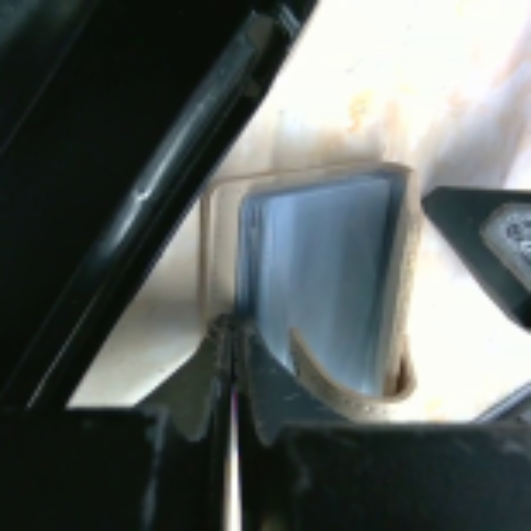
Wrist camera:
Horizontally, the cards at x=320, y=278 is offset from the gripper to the right.
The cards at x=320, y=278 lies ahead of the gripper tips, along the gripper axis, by 2.2 cm.
